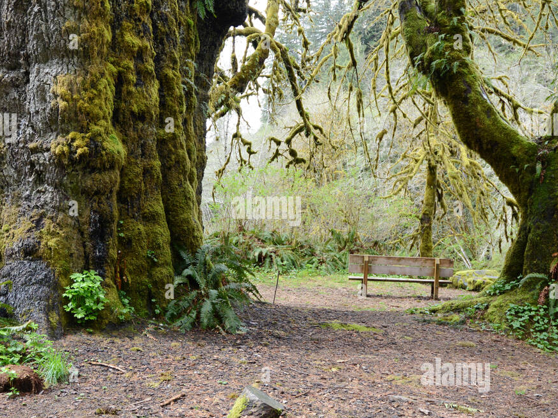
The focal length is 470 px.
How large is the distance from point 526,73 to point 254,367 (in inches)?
861

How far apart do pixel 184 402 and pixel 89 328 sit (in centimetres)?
164

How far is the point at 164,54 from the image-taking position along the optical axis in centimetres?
616

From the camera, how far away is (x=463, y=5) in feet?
25.9

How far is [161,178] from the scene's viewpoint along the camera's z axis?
19.3ft

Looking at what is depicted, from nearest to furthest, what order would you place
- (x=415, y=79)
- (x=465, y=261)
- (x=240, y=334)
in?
(x=240, y=334) < (x=415, y=79) < (x=465, y=261)

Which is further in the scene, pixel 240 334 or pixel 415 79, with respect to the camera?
pixel 415 79

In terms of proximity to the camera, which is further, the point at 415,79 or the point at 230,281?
the point at 415,79

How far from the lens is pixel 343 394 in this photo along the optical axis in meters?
4.06

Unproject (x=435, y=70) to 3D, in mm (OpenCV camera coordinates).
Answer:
(2544, -2244, 7849)

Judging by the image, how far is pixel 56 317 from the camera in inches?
173

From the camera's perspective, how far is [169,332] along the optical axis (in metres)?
5.17

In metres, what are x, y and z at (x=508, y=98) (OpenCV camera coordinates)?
(5.14, -2.44, 10.80)

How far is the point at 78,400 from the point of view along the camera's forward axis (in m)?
3.36

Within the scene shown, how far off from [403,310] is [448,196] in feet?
30.1

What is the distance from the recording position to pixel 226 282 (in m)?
6.36

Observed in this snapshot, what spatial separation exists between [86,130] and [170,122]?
1.39m

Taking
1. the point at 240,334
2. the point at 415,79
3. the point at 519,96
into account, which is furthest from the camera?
the point at 519,96

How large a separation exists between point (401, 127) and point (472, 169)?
6.18 m

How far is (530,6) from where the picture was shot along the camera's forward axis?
10.9m

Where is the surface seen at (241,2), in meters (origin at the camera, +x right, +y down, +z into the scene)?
(-0.61, -3.25, 7.62)

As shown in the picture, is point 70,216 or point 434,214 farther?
point 434,214

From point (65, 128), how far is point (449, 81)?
19.4ft
